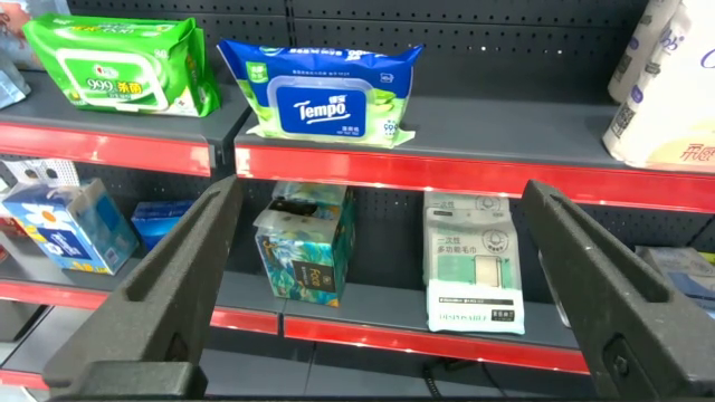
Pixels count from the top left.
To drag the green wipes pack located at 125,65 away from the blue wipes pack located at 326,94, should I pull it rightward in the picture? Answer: no
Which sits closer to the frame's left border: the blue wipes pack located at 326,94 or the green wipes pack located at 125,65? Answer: the green wipes pack
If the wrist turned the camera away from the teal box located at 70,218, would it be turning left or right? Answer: right
